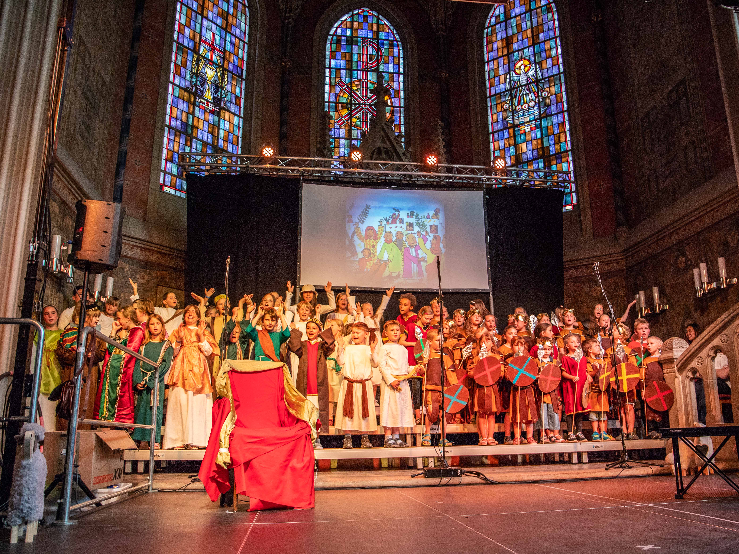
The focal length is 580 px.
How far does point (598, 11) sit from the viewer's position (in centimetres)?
1476

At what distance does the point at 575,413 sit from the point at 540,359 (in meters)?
0.87

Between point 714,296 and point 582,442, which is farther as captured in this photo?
point 714,296

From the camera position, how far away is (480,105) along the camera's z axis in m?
16.5

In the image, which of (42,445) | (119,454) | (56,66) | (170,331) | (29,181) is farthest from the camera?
(170,331)

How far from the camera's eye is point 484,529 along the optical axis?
3212mm

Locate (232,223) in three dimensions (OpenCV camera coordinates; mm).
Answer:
(-2946, -1160, 12540)

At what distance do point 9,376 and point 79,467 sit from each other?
1.30 meters

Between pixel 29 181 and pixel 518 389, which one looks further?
pixel 518 389

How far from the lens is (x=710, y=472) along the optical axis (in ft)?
20.1

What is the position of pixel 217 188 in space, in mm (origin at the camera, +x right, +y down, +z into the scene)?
(-3293, -1921, 12612)

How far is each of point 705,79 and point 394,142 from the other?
686 cm

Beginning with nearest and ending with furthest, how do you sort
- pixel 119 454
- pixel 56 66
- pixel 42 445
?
pixel 42 445 → pixel 56 66 → pixel 119 454

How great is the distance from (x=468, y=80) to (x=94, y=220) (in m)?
14.6

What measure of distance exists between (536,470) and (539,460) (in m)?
1.71

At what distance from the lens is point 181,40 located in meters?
14.7

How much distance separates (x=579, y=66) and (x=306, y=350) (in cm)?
1170

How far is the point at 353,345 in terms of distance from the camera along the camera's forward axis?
7.46 metres

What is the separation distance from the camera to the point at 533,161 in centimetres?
1548

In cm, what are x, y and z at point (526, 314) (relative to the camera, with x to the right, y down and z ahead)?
(302, 72, 1101)

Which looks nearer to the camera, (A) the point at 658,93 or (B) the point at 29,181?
(B) the point at 29,181

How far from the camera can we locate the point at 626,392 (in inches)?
303

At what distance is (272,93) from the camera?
16269 mm
